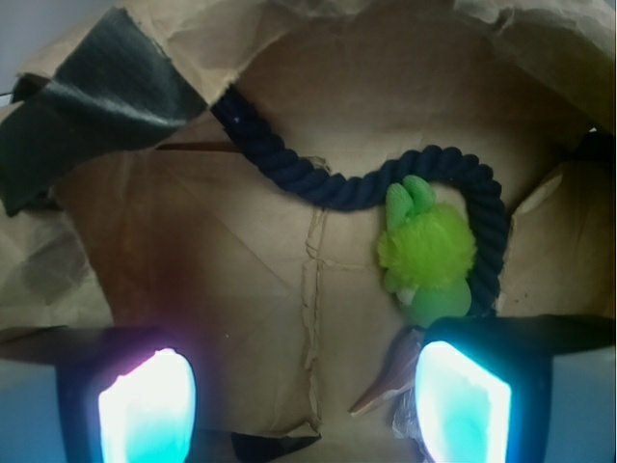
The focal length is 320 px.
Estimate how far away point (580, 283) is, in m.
0.174
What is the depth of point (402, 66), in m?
0.137
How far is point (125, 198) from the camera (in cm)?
16.0
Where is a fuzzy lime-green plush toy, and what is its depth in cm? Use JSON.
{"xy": [427, 243], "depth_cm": 14.4}
